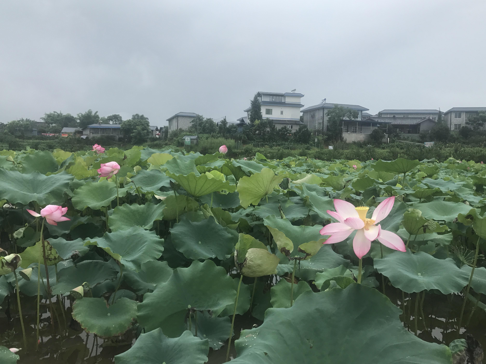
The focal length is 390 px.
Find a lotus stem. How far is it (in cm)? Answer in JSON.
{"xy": [468, 286], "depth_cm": 201.2}
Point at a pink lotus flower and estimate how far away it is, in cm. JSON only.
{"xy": [361, 227], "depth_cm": 124.0}
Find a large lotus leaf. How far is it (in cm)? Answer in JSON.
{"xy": [186, 296], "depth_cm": 172.4}
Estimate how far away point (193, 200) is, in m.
2.564
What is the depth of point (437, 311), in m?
2.403
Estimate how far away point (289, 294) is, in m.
1.921
